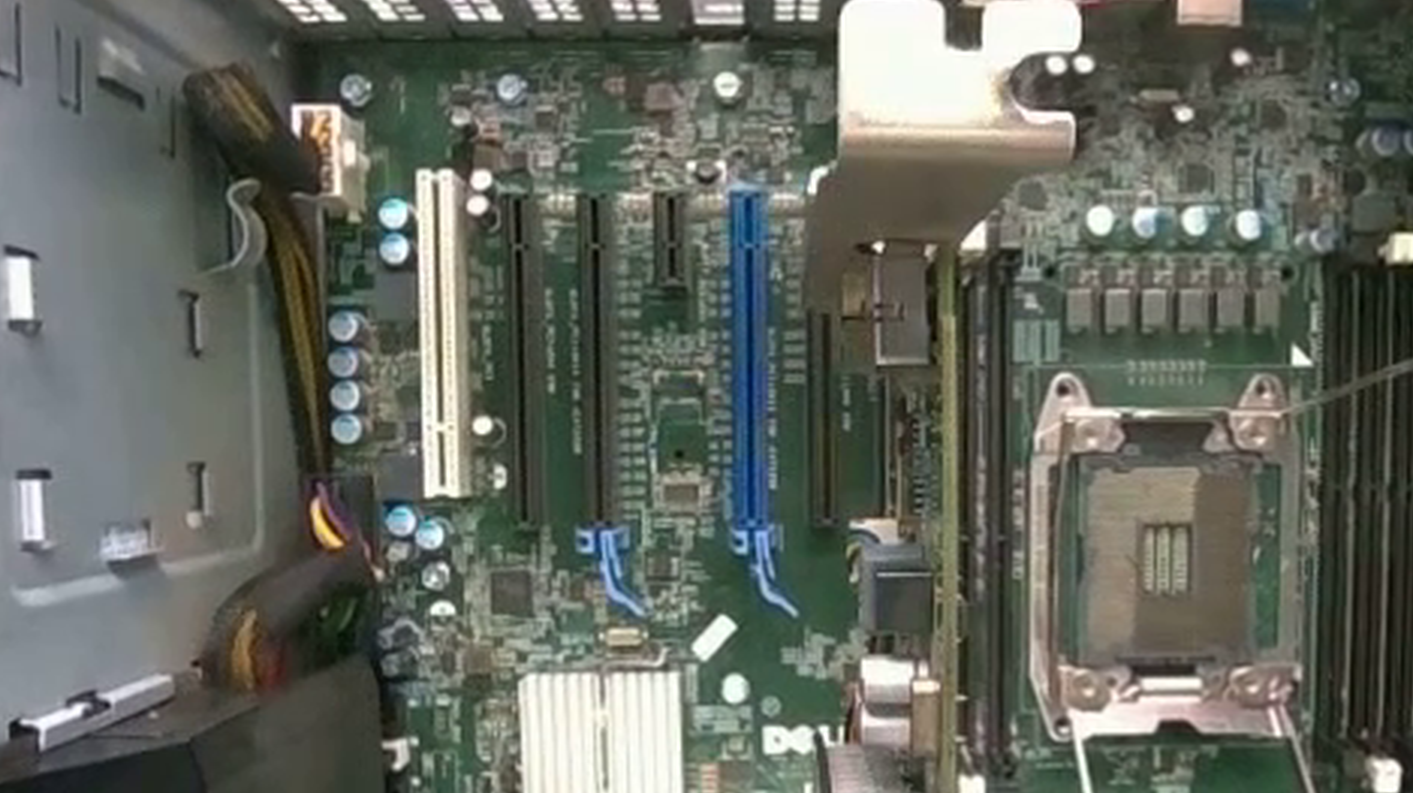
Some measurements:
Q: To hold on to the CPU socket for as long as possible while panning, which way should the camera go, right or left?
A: right
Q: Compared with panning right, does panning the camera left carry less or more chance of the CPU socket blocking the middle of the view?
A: less
